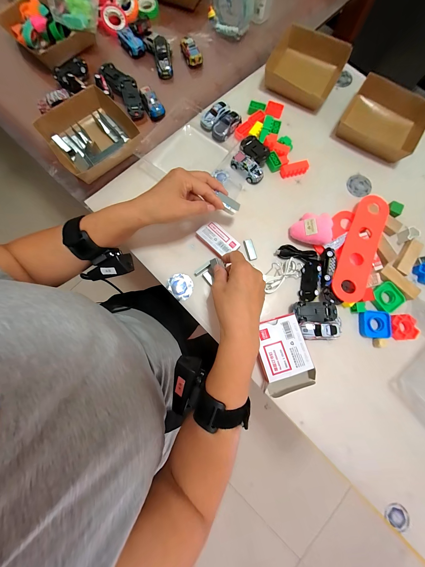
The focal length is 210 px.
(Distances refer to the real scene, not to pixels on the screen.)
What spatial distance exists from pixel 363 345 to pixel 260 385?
0.585ft

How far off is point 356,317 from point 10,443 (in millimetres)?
422

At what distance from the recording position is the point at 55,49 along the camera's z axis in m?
0.377

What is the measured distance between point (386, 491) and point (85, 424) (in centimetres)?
41.9

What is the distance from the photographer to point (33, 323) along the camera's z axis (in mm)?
203

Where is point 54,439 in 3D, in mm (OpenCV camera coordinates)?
(-124, 122, 162)

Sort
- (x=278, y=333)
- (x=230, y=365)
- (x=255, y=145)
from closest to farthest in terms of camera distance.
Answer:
(x=230, y=365), (x=278, y=333), (x=255, y=145)

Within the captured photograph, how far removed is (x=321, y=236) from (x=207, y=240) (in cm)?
18.6

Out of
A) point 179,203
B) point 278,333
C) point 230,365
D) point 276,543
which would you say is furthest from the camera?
point 276,543

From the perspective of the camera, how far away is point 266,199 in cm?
38.1

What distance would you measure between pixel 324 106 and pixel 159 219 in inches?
16.51

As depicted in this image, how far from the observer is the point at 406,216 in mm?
364

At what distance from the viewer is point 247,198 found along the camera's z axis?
0.378 m

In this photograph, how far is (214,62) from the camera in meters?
0.424

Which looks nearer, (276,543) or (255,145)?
(255,145)

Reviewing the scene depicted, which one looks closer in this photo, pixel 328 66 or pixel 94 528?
pixel 94 528

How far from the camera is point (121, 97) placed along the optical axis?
39.9 cm

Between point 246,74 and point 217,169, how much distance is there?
9.63 inches

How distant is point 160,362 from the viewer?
0.379 meters

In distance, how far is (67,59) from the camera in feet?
1.302

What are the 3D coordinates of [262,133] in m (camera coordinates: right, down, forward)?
(0.092, -0.278, 0.383)

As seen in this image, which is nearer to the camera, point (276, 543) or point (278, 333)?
point (278, 333)

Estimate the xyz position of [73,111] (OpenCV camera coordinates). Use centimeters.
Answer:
(-24.5, -30.4, 36.6)
